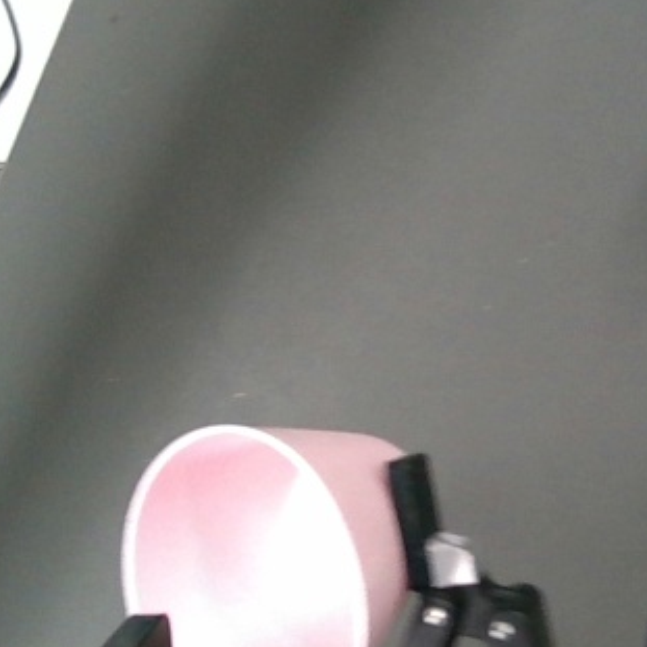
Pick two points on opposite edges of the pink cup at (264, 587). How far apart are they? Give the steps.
Physical span ≈ 8.2 cm
Edge pixels: (125, 587), (404, 587)
Span in pixels = 404 − 125 = 279 px
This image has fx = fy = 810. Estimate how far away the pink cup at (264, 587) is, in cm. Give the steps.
Depth = focal length × physical span ÷ span in pixels = 810 × 8.2 ÷ 279 = 23.8 cm
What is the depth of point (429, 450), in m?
0.621
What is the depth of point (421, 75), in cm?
55.1
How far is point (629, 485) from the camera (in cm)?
60.6
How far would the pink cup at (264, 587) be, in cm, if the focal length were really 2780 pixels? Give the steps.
Depth = focal length × physical span ÷ span in pixels = 2780 × 8.2 ÷ 279 = 81.7 cm
